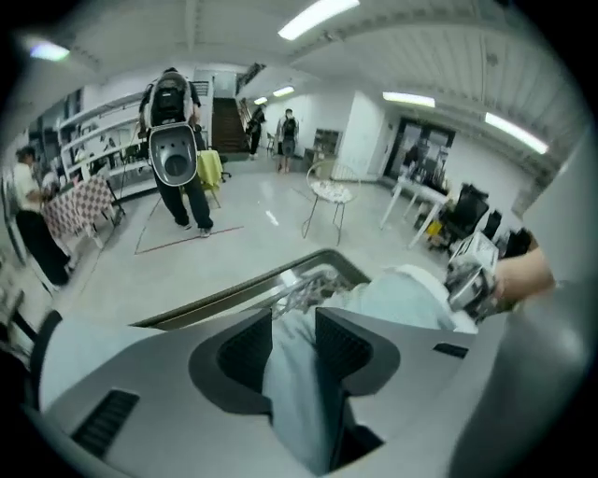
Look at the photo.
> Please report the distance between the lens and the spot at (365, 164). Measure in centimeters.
370.3 centimeters.
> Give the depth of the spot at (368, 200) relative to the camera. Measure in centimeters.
The spot at (368, 200) sits about 276.5 centimeters away.
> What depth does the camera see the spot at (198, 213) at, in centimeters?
114.0 centimeters, roughly.
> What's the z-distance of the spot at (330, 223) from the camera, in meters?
About 1.772 meters from the camera.
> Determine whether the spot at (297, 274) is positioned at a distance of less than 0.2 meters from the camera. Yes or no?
No
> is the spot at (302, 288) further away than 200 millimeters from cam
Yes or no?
Yes
